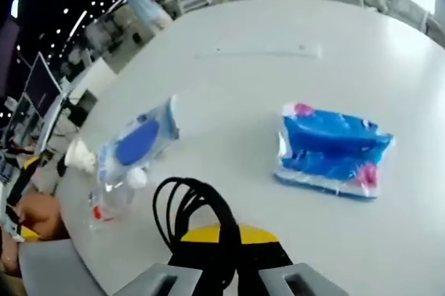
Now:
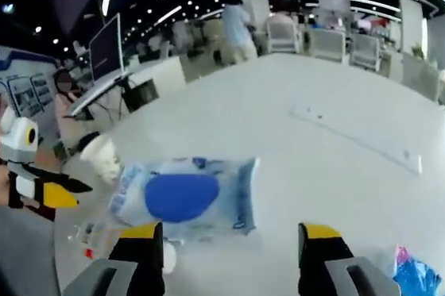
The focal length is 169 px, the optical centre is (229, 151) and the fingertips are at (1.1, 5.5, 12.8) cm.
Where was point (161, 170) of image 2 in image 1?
[120, 137]
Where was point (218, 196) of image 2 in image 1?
[158, 129]
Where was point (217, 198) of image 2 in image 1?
[158, 130]
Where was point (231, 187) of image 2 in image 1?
[164, 119]
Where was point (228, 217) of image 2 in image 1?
[167, 135]
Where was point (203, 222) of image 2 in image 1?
[154, 147]
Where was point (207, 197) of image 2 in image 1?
[153, 133]
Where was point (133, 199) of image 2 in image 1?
[110, 165]
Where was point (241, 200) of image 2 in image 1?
[170, 122]
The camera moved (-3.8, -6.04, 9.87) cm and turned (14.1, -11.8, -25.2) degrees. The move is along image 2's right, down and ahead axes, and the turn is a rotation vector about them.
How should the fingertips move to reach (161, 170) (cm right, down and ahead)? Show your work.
In image 1: (120, 137)
Lens distortion: too large to triangulate
Depth ≈ 24.8 cm
Right of the camera ≈ -10.6 cm
Down from the camera ≈ 2.9 cm
Offset = (right, down, depth) − fingertips = (-10.6, 2.9, 24.8) − (1.1, 5.5, 12.8) = (-11.7, -2.6, 12.0) cm
Between the fingers? no
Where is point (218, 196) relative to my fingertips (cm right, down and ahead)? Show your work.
In image 1: (158, 129)
Lens distortion: too large to triangulate
Depth ≈ 19.6 cm
Right of the camera = (x − centre x) × depth ÷ focal length = (218 − 229) × 19.6 ÷ 169 = -1.3 cm
Down from the camera = (y − centre y) × depth ÷ focal length = (196 − 151) × 19.6 ÷ 169 = 5.2 cm
Offset = (right, down, depth) − fingertips = (-1.3, 5.2, 19.6) − (1.1, 5.5, 12.8) = (-2.4, -0.3, 6.8) cm
Between the fingers? no
